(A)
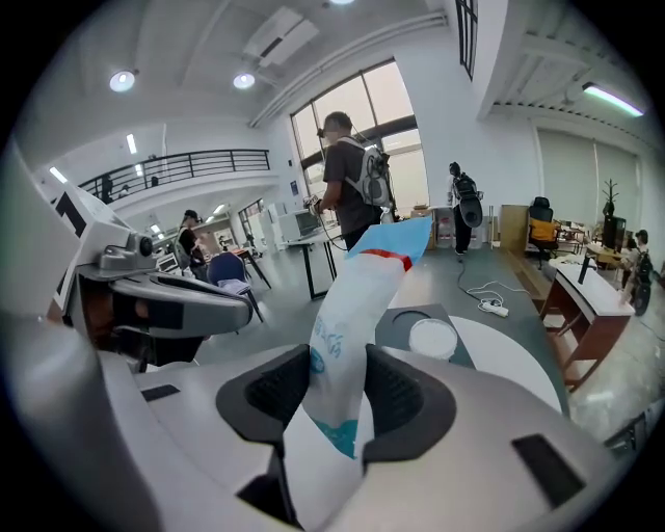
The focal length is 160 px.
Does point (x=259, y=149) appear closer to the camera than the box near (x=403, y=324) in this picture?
no
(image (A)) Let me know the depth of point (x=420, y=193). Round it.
3.2 m
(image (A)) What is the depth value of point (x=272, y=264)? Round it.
3.9 m
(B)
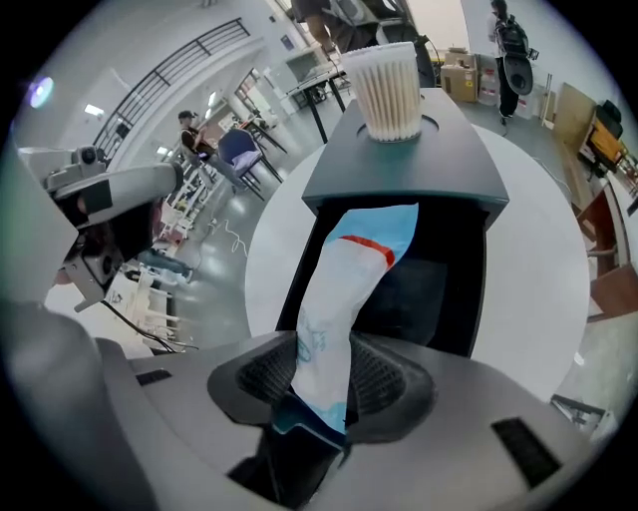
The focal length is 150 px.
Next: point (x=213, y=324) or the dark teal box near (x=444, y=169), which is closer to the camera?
the dark teal box near (x=444, y=169)
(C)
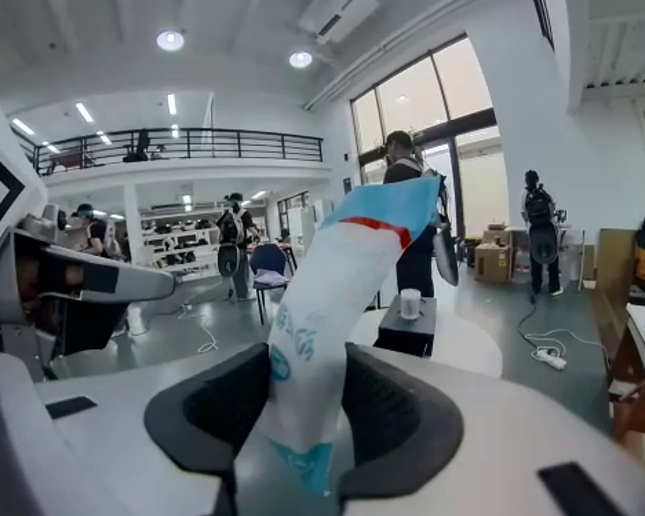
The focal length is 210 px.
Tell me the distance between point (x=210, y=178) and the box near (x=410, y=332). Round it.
5.2 m
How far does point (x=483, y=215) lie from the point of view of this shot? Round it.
3.4 m
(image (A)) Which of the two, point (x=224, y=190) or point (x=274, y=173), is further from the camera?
point (x=274, y=173)
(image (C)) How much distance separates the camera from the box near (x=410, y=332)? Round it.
0.5 m
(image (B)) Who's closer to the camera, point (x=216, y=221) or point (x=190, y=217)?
point (x=216, y=221)
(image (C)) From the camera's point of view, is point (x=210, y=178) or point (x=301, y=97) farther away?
point (x=301, y=97)
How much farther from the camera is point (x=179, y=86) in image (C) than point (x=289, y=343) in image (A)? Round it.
2.4 m
